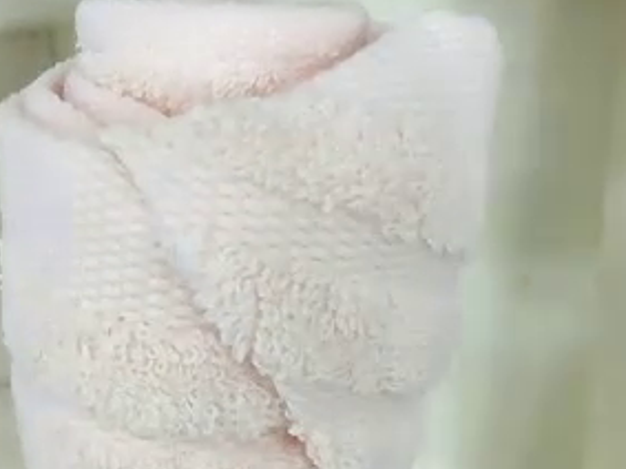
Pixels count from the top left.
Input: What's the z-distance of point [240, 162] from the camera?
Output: About 8.9 centimeters
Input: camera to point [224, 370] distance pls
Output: About 9.3 centimeters
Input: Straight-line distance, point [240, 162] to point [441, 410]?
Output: About 20.7 centimeters
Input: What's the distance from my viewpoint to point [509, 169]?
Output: About 25.1 centimeters
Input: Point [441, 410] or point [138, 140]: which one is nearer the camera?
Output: Point [138, 140]
